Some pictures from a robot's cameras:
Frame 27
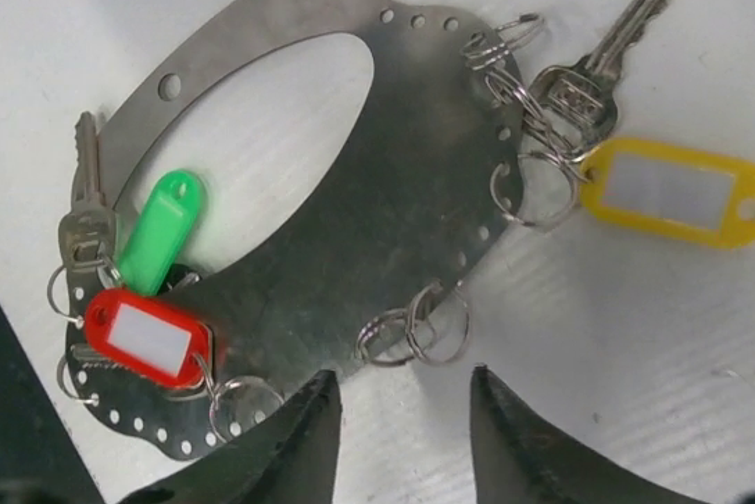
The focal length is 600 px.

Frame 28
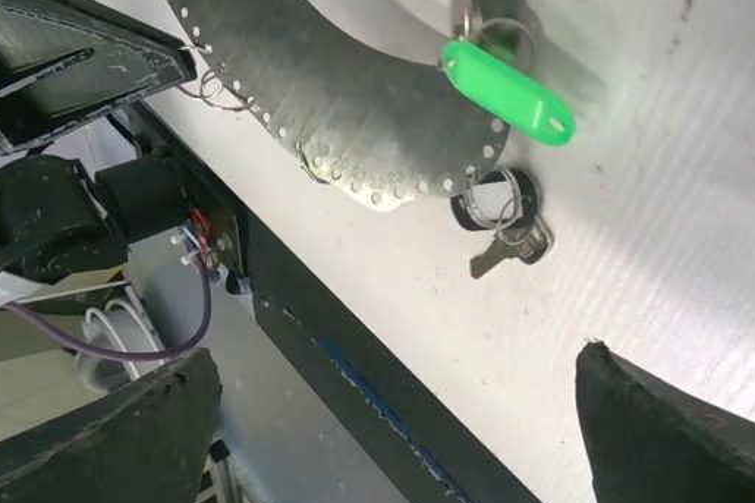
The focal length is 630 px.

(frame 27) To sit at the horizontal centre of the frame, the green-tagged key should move right.
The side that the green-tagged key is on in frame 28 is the right.
